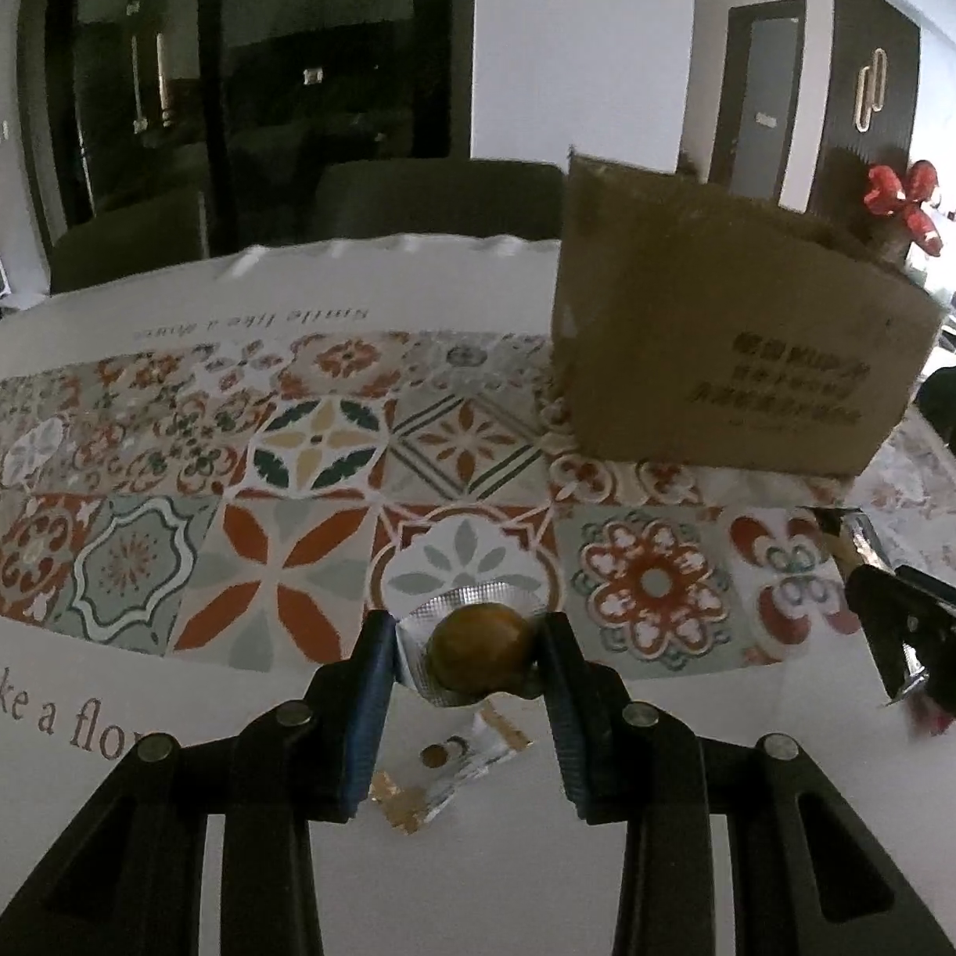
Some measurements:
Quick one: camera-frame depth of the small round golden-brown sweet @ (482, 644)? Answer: Approximately 4.3 inches.
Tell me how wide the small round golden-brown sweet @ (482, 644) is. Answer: Somewhere near 1.0 inches.
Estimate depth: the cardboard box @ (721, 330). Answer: The depth is 7.7 inches.
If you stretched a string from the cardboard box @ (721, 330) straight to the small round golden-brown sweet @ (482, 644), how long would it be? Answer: Best guess: 7.4 inches.
